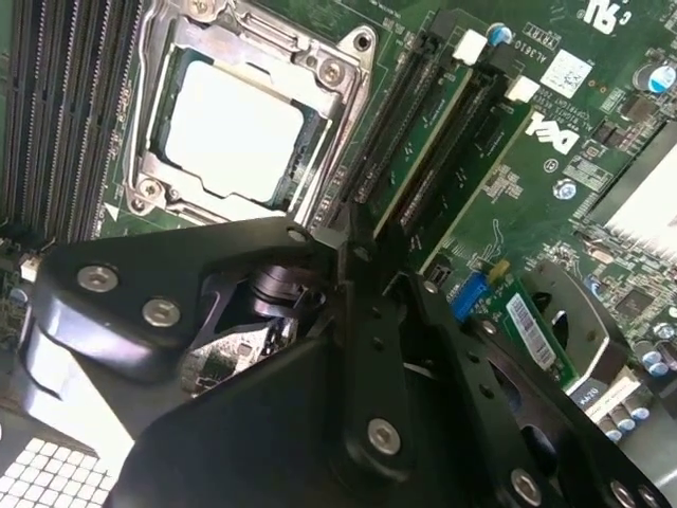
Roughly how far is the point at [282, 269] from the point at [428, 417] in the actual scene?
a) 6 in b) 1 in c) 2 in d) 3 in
c

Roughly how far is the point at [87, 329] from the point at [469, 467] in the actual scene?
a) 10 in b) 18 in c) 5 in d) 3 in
d

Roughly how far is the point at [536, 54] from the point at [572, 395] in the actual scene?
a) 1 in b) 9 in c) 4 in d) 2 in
c

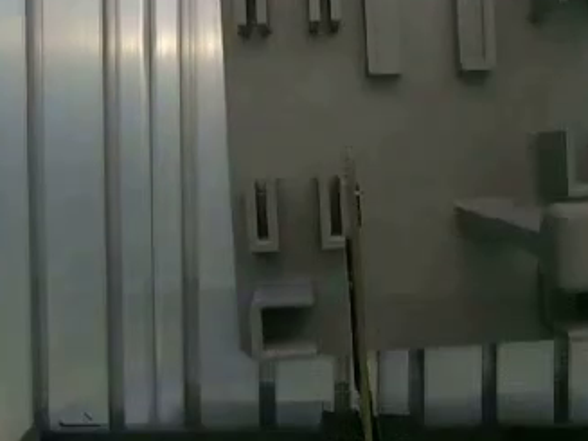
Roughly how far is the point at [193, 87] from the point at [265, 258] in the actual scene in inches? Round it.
4 in

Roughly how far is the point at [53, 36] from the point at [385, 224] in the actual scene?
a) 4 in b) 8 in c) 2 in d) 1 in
b

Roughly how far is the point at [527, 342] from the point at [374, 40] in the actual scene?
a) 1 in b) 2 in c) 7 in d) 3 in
c

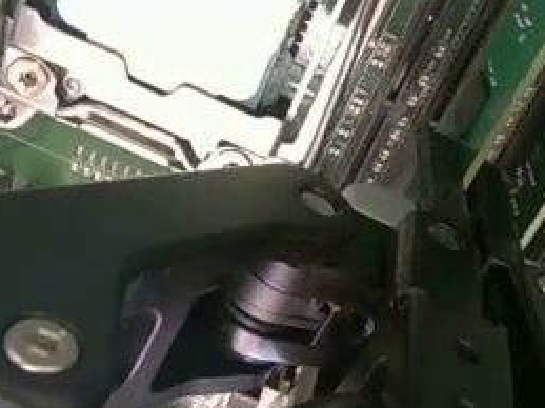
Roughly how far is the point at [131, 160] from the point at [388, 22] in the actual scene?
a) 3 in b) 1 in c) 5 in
a

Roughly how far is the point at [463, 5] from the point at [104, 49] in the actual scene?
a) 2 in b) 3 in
b

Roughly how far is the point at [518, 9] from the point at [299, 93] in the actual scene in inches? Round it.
2 in

